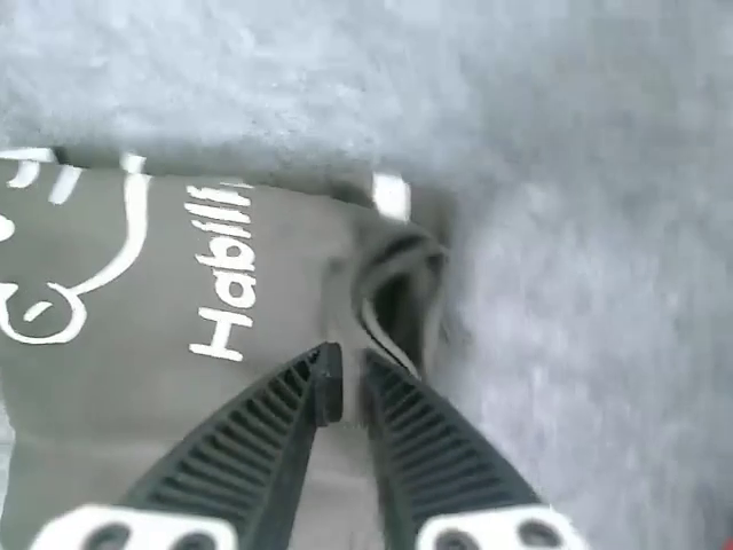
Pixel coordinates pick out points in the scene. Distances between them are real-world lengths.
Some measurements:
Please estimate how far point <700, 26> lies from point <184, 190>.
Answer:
Roughly 17.3 cm
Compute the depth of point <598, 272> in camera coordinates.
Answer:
Roughly 19.1 cm
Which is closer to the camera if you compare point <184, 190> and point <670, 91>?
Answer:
Point <184, 190>
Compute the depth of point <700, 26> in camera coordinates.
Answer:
Roughly 17.0 cm
